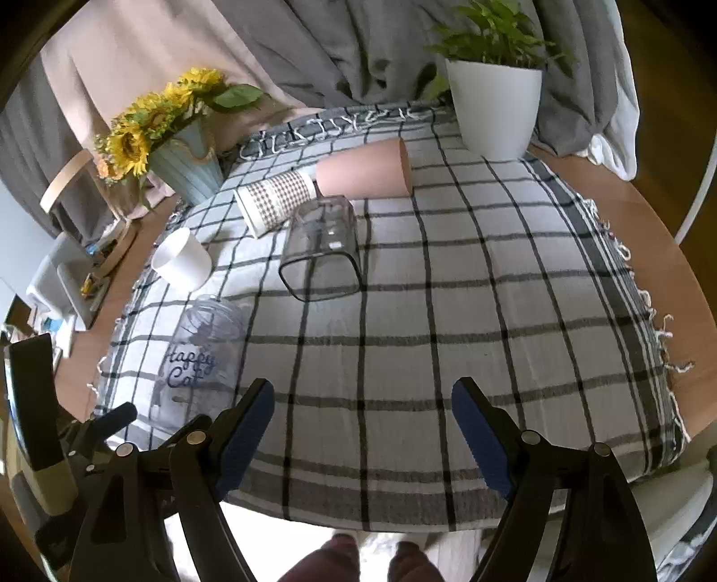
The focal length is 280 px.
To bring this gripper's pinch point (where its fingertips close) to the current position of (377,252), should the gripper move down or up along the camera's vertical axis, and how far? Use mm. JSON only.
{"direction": "up", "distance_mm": 91}

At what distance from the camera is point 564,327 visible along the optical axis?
18.7 cm

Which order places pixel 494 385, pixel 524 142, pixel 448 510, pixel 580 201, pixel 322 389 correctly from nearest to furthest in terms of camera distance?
pixel 448 510, pixel 494 385, pixel 322 389, pixel 580 201, pixel 524 142

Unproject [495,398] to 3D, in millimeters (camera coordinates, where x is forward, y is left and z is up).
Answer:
(175, -97, -66)

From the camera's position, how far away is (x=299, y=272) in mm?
284

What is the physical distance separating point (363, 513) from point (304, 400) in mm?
99

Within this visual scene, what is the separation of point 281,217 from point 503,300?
10.54 inches

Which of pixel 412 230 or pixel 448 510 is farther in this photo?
pixel 412 230

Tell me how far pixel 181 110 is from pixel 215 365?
41.8cm

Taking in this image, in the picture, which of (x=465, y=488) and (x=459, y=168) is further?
(x=459, y=168)

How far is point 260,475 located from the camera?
0.18 metres

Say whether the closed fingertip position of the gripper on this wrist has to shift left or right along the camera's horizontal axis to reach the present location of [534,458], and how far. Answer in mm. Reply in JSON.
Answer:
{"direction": "right", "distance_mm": 44}

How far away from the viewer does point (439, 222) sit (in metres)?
0.28

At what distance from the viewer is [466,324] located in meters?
0.21

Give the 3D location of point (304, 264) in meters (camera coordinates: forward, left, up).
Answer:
(0.289, 0.062, 0.045)

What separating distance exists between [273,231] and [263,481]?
28.6cm

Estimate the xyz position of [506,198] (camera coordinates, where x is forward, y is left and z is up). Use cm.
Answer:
(28.2, -17.5, 13.0)

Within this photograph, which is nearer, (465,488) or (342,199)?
(465,488)

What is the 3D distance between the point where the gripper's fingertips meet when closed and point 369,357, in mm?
87

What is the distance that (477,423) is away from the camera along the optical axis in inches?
3.05

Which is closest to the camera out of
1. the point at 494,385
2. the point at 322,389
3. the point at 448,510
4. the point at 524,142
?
the point at 448,510

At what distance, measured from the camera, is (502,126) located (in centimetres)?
28.3

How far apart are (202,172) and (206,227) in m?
0.14

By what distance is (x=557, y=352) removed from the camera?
0.585ft

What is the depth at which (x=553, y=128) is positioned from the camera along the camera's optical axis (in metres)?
0.31

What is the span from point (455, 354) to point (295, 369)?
0.430 ft

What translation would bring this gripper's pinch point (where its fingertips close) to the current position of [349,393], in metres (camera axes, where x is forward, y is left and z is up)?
(0.073, 0.010, -0.030)
